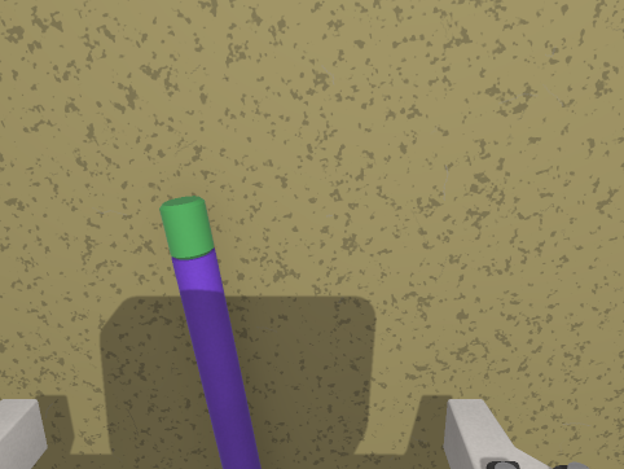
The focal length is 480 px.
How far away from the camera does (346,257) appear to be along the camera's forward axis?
135mm

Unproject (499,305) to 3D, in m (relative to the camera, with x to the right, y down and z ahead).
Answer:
(0.054, 0.020, 0.138)

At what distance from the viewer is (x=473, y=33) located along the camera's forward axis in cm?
11.6

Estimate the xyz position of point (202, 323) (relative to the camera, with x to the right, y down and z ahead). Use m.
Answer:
(-0.029, 0.024, 0.131)

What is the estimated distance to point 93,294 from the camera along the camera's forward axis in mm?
142

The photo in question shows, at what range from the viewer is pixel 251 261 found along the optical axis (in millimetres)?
137

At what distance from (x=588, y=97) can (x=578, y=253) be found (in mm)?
42

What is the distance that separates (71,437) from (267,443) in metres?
0.06

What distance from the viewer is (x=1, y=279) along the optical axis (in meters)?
0.14

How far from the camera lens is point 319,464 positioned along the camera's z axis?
0.16 metres

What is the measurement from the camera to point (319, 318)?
5.58 inches

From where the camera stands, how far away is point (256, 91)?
0.402 feet

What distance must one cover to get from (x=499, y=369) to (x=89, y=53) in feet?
0.47

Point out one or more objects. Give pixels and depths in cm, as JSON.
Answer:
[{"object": "marker", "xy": [219, 368], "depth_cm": 13.5}]
